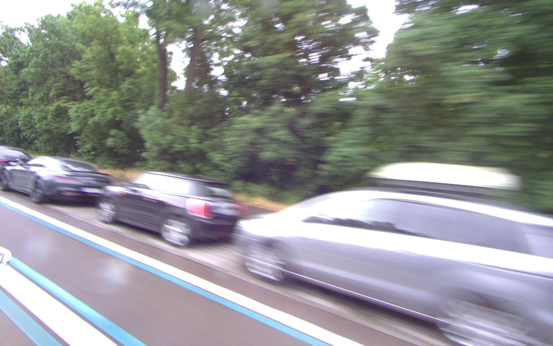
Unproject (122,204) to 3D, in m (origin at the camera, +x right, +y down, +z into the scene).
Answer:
(-3.54, 0.51, 6.48)

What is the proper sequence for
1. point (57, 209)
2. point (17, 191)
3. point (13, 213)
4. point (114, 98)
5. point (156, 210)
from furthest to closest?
point (114, 98)
point (17, 191)
point (57, 209)
point (13, 213)
point (156, 210)

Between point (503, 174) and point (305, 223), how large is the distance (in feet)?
18.8

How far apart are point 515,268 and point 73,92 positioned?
96.2 ft

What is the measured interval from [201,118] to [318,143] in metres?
8.40

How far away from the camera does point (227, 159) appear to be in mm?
14725

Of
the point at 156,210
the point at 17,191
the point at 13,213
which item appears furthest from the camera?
the point at 17,191

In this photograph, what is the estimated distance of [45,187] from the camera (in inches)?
313

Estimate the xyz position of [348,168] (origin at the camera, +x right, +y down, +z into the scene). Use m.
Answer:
(2.41, -0.42, 9.74)

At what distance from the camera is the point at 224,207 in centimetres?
597

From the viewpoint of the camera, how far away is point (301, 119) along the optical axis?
41.9ft

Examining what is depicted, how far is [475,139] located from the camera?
645 cm

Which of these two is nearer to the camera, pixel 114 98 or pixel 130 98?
pixel 114 98

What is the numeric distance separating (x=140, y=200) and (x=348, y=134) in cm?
762

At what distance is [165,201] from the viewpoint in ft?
19.0

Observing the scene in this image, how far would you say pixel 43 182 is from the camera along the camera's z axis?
800 centimetres

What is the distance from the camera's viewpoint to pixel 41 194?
8045 mm

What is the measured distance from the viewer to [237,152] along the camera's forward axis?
43.2 feet

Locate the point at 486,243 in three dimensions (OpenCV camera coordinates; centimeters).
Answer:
(227, 66, 310)

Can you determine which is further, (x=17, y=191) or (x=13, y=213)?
(x=17, y=191)

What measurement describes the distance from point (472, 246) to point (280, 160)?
8253mm

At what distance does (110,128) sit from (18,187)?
11.3m

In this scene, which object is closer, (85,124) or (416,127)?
(416,127)
